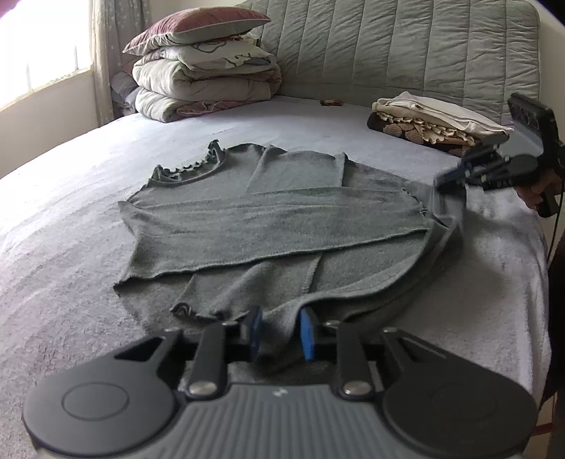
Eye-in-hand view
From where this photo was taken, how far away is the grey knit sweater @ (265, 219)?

~0.277 m

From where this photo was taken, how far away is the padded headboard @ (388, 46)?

~0.684 m

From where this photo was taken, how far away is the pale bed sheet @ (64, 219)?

~0.318 m

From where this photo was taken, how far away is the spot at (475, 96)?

~0.556 m

